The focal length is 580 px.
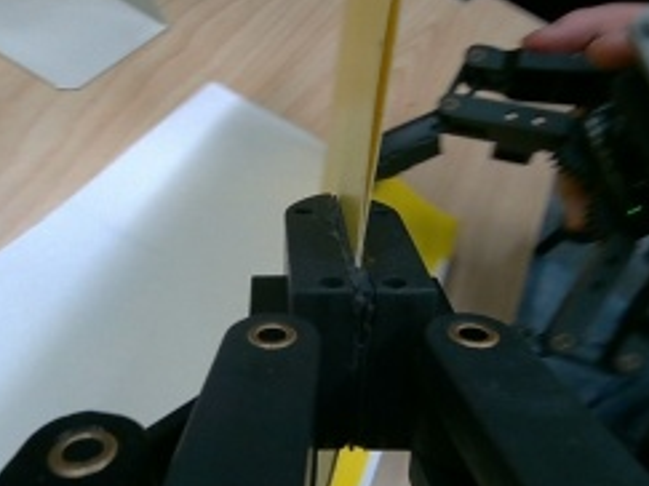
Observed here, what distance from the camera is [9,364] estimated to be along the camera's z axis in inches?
7.77

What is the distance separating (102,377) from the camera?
8.09 inches

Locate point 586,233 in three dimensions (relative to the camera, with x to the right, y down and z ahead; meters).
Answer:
(0.098, -0.003, 0.222)

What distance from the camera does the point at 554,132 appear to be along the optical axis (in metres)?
0.218

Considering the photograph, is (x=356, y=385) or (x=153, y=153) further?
(x=153, y=153)

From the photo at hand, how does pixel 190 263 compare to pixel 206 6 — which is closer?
pixel 190 263

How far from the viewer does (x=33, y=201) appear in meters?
0.239

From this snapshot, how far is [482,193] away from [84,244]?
217mm

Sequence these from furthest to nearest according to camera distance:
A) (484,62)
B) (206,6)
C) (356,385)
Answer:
(206,6), (484,62), (356,385)

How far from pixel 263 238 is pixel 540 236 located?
0.533ft

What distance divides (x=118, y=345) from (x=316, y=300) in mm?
153

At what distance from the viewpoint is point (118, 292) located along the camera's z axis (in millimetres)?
228

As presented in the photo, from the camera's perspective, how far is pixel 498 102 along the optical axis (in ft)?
0.747

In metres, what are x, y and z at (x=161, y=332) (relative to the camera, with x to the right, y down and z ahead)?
(-0.064, 0.035, 0.224)

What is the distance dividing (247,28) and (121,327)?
0.223 m

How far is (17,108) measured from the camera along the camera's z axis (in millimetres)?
266

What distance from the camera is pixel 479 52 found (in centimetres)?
23.4

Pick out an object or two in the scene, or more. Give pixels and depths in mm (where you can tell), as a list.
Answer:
- white page [65,327]: 212 mm
- thin yellow cover [367,73]
